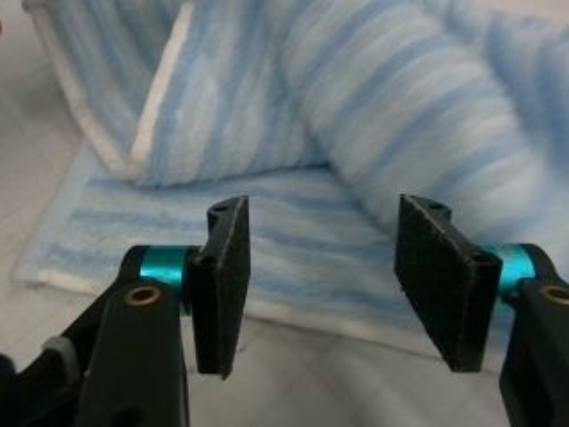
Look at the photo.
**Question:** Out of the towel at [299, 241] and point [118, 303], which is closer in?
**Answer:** point [118, 303]

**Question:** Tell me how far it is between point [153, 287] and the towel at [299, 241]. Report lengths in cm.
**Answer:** 8.1 centimetres

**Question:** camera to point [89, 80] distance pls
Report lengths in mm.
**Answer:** 193 millimetres

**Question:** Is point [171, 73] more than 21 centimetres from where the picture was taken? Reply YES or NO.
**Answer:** NO

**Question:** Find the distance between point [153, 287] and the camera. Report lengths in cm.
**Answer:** 6.9 centimetres

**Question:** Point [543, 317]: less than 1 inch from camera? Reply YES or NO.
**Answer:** NO

